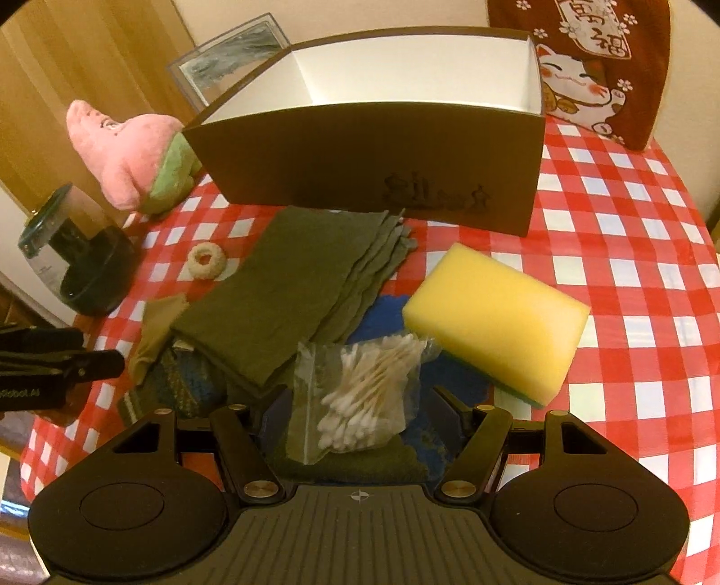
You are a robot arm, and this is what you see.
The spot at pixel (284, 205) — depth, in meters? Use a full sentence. Seen from the camera, the spot at pixel (284, 205) lies at a depth of 0.351 meters.
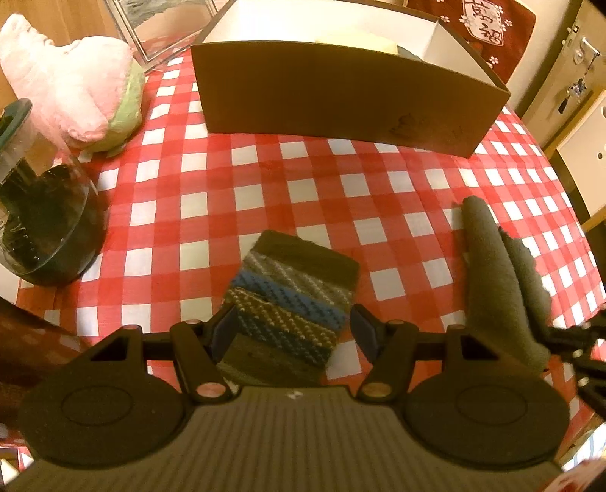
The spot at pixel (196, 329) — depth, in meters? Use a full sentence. Seen from the camera, the spot at pixel (196, 329) lies at a depth of 0.098 meters.
